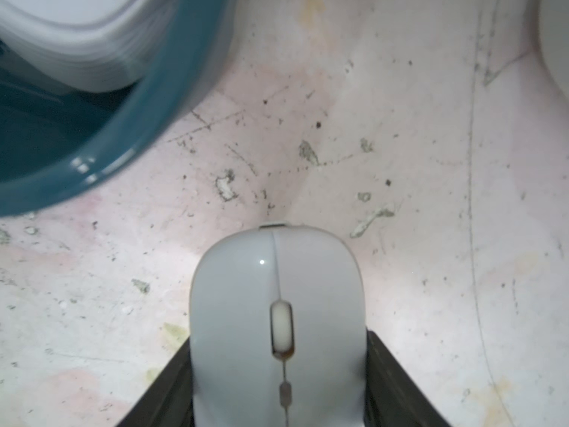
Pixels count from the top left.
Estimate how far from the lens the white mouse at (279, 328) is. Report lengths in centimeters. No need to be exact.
7 centimeters.
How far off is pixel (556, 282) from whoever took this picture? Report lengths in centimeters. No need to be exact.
13 centimeters.
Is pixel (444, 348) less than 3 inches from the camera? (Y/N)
N.
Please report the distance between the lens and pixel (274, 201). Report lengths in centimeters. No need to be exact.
11 centimeters.
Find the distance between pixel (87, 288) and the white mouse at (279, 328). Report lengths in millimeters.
107 millimeters.
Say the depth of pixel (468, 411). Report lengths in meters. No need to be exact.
0.16 meters.
